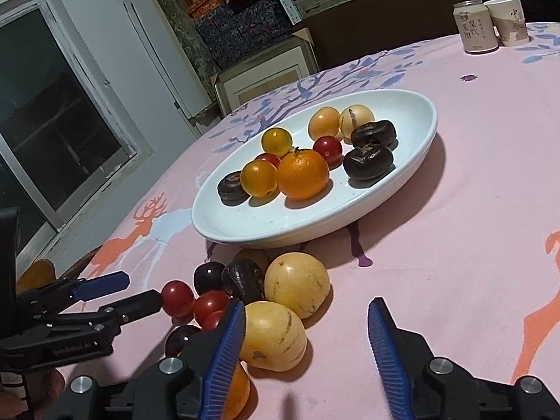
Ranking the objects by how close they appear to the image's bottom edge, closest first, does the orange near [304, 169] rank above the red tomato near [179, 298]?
no
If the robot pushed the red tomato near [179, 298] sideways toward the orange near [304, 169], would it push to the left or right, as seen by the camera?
right
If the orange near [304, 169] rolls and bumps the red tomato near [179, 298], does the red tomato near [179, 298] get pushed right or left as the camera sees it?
left
